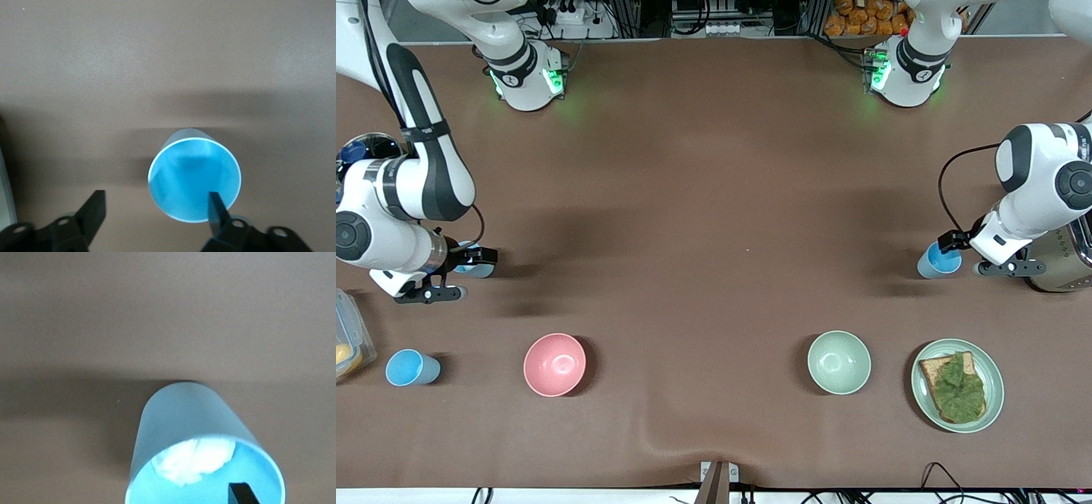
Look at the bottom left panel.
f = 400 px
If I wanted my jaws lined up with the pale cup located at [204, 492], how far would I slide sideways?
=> 5.0 centimeters to the right
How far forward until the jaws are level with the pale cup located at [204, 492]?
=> 6.6 centimeters
